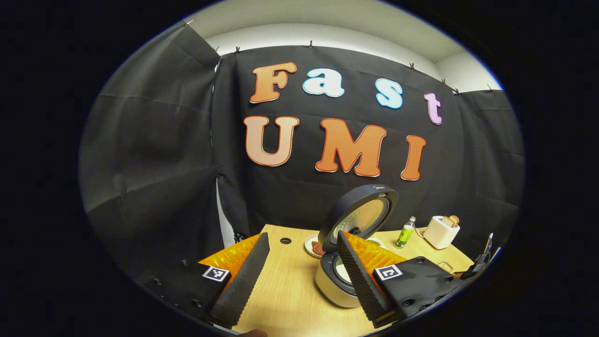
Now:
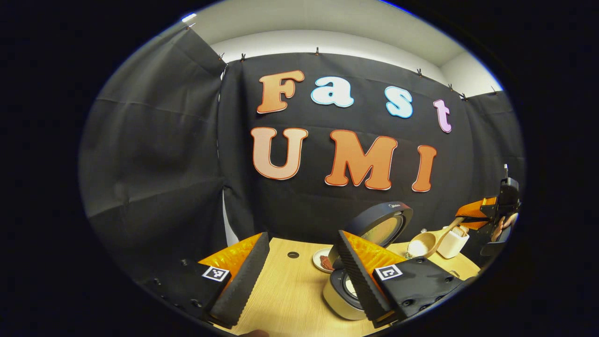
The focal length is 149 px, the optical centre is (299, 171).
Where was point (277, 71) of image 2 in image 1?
[270, 63]
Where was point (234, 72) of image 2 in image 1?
[228, 64]
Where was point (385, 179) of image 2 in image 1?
[374, 166]
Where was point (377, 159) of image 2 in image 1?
[366, 147]
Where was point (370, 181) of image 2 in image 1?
[359, 168]
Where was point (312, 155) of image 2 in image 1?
[303, 142]
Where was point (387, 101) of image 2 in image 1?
[377, 92]
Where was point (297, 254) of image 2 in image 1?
[290, 240]
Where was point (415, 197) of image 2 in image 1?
[404, 185]
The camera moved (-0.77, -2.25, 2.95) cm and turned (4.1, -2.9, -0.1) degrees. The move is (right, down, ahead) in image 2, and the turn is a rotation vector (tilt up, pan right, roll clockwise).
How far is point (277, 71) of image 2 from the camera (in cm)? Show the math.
In image 1: (270, 63)
Lens distortion: too large to triangulate
Depth: about 73.3 cm
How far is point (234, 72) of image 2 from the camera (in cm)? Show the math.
In image 1: (228, 64)
Lens distortion: too large to triangulate
Depth: about 77.1 cm
